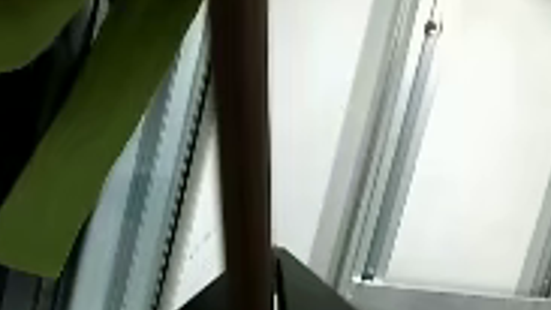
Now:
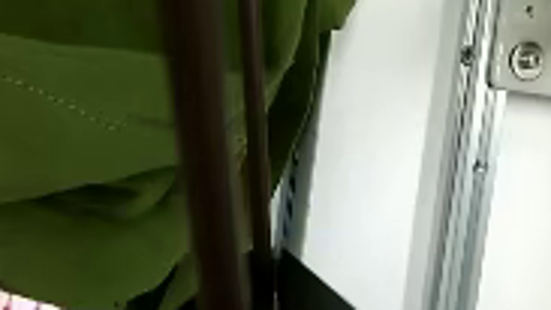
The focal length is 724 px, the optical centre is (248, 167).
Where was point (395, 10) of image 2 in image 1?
out of view
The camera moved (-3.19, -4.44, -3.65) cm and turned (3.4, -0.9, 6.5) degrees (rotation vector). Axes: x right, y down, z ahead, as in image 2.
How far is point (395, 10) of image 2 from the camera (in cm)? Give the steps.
Same point in image 1: out of view, so can't triangulate
Depth: about 30.2 cm
